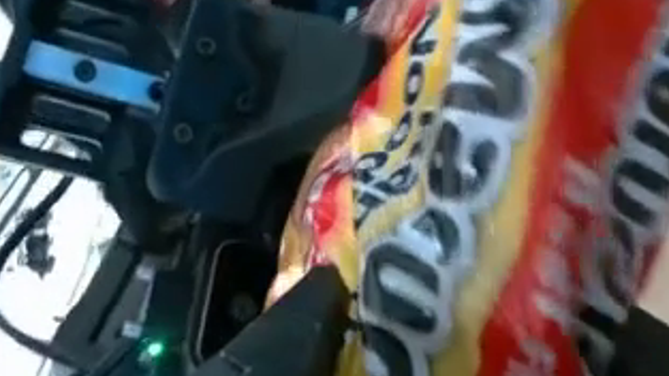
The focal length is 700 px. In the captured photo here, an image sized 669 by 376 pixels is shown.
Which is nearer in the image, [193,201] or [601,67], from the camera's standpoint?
[601,67]

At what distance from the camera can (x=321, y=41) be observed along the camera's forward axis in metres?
0.181

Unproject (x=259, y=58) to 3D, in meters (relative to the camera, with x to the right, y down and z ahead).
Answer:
(-0.021, -0.037, 0.202)

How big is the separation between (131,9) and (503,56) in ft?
0.536

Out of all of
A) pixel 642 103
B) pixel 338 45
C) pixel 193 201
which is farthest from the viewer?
pixel 193 201

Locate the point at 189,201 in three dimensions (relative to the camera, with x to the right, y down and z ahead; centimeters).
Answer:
(-4.2, 0.4, 20.5)

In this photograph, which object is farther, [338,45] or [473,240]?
[338,45]

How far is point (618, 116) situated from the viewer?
0.071 m

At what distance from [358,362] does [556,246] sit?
2.5 centimetres

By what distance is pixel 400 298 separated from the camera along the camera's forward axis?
2.94 inches

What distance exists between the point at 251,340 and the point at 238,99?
0.426 ft

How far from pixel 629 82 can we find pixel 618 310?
0.078 ft

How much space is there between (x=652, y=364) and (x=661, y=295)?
12.78 inches

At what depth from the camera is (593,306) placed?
71 millimetres

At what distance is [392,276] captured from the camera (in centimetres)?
7.6

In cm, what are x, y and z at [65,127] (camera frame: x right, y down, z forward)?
(-8.0, -1.8, 21.0)

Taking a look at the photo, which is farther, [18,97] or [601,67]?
[18,97]

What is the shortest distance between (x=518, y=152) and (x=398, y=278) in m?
0.019

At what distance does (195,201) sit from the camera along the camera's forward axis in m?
0.205

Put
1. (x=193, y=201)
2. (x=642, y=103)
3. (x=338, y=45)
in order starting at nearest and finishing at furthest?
1. (x=642, y=103)
2. (x=338, y=45)
3. (x=193, y=201)

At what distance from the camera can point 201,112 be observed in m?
0.199

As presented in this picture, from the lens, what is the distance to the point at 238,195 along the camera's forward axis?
0.205 m

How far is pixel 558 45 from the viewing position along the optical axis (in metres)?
0.073
